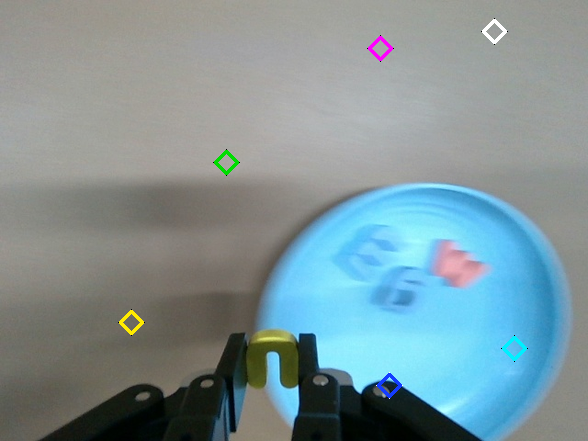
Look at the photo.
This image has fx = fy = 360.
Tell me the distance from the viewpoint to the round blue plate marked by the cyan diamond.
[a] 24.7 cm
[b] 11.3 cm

[a]

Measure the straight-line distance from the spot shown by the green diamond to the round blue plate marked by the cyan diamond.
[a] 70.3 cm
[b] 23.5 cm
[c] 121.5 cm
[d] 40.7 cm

[b]

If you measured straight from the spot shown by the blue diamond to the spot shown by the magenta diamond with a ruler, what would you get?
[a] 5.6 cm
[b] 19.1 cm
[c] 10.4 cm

[b]

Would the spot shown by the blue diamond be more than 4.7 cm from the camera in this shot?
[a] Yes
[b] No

[a]

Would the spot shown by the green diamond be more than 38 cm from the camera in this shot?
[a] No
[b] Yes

[a]

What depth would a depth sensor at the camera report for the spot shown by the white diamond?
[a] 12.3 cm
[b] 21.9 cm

[b]

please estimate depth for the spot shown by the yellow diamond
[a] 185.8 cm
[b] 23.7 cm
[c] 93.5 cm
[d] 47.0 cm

[b]

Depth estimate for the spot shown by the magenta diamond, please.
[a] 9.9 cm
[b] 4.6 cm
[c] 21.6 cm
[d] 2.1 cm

[c]

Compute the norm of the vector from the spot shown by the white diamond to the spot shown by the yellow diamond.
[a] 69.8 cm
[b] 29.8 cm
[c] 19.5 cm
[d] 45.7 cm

[b]

